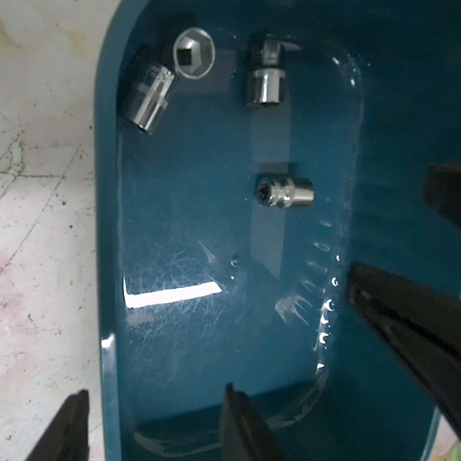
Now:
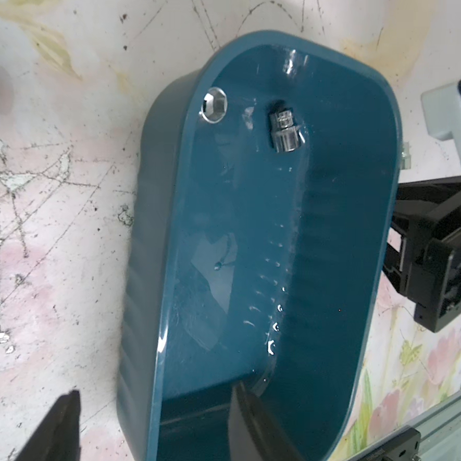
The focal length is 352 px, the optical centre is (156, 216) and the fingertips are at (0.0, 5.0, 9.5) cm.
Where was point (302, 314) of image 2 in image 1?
[361, 314]
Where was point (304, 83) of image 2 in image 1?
out of view
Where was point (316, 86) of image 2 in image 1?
out of view
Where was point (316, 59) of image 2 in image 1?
out of view
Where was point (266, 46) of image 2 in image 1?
out of view
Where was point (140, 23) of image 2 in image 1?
out of view
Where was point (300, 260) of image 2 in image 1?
[355, 245]
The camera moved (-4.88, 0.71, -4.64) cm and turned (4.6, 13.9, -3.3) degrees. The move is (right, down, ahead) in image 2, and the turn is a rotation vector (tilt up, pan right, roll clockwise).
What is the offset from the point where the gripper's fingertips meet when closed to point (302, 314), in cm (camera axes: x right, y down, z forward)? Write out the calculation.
Match in image 1: (361, 314)
Lens distortion: small
Corrected for the turn = (361, 314) rotated by (-4.6, -13.9, 3.3) degrees = (257, 342)
Parallax in x = 257 − 302 = -45 px
Pixels from centre = 257 − 156 = 101 px
Depth = (focal length × move right − pixels from centre × move ahead) ÷ parallax = (352 × (-4.88) − 101 × (-4.64)) ÷ (-45) = (-1717.76 − (-468.64)) ÷ (-45) = -1249.12 ÷ (-45) = 27.8 cm
Right of the camera ≈ 11.6 cm
Down from the camera ≈ 7.3 cm
Offset = (right, down, depth) − fingertips = (11.6, 7.3, 27.8) − (0.0, 5.0, 9.5) = (11.6, 2.3, 18.3) cm
Between the fingers? no
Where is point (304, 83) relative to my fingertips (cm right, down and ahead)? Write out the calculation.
Match in image 1: out of view, so can't triangulate
Depth ≈ 21.0 cm
Right of the camera ≈ 8.9 cm
Down from the camera ≈ -7.5 cm
Offset = (right, down, depth) − fingertips = (8.9, -7.5, 21.0) − (0.0, 5.0, 9.5) = (8.9, -12.5, 11.5) cm
Between the fingers? no
